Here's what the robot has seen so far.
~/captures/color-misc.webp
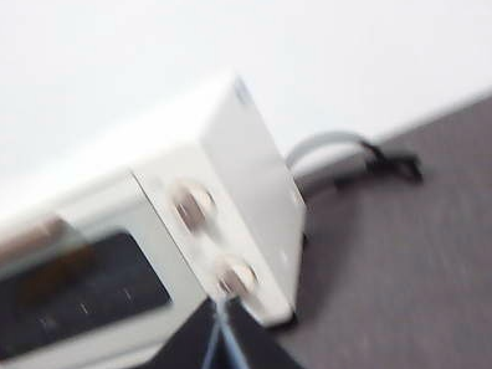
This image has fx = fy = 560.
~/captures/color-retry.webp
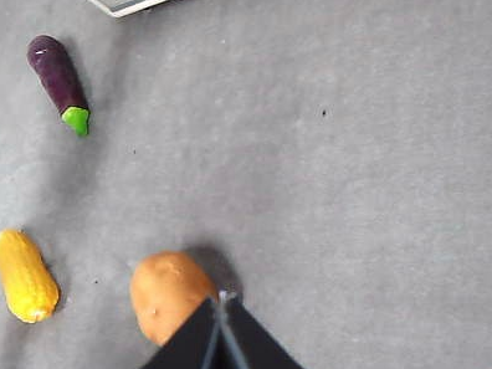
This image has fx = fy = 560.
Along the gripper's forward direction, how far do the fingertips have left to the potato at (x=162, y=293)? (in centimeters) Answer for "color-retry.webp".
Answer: 26.6cm from the fingertips.
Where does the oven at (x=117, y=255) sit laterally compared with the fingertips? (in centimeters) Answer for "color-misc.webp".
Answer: Best guess: 9.5cm left.
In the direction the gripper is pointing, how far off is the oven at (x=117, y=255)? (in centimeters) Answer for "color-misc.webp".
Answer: Around 33.9cm to go.
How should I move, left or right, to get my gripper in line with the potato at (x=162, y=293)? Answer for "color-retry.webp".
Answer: My answer: left.
